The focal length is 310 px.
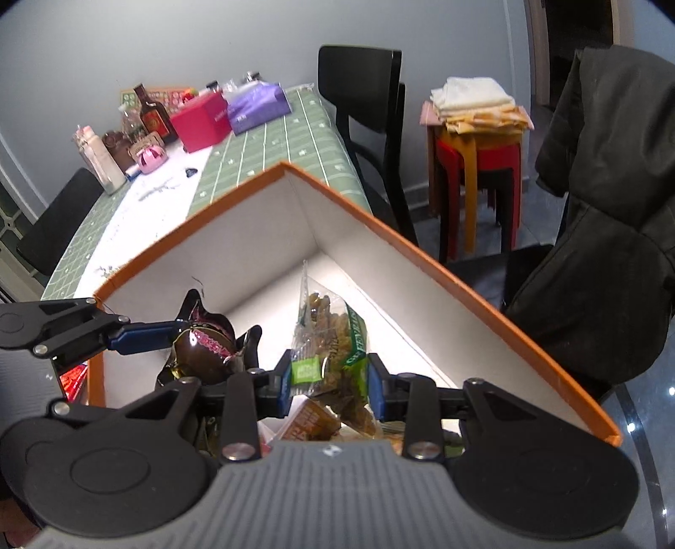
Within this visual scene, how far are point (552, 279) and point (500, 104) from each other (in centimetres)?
58.6

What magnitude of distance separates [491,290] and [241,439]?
0.67 metres

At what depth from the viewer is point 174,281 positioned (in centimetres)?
26.3

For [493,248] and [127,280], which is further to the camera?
[493,248]

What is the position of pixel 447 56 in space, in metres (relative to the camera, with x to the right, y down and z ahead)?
(0.407, -0.811, 0.848)

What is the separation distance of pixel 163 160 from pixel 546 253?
101.9cm

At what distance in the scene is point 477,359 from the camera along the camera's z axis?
0.15 meters

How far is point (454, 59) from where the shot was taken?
0.86m

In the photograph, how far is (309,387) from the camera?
0.12 metres

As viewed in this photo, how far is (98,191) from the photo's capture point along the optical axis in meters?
0.85

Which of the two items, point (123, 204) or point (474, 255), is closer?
point (123, 204)

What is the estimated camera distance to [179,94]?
2.714ft

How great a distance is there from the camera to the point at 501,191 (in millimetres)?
869

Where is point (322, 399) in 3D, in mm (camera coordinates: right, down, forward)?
(-4, 45, 120)

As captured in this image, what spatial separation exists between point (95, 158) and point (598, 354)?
127.4cm

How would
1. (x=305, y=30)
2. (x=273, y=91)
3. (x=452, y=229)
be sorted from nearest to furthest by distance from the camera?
(x=273, y=91) → (x=305, y=30) → (x=452, y=229)

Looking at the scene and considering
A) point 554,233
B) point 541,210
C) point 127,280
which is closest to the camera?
point 127,280

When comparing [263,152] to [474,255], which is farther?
[474,255]

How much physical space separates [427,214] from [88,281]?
1291 millimetres

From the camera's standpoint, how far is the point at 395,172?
0.64 m

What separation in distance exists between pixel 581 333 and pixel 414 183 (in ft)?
3.33

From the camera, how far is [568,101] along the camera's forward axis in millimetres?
385

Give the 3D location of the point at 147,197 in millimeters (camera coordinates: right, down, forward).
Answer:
(-438, -209, 635)
